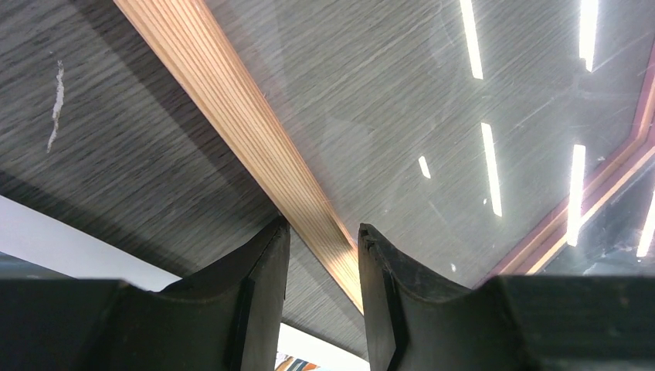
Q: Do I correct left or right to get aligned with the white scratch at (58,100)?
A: left
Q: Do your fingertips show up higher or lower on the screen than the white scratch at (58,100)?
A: lower
